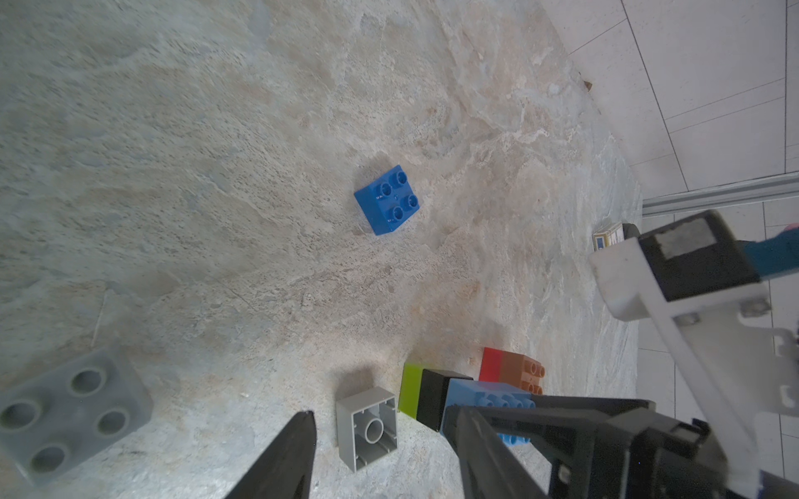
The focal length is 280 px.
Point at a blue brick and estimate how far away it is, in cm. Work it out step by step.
Position in the image: (386, 201)
Endpoints: (366, 217), (411, 188)
Size in pixels = √((411 − 366)² + (217 − 188)²) = 54 px
Actual size ≈ 3.6 cm
Depth = focal length × actual size / size in pixels = 280 × 3.6 / 54 = 18.7 cm
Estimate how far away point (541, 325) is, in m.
0.320
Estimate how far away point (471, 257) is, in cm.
25.0
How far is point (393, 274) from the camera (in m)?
0.196
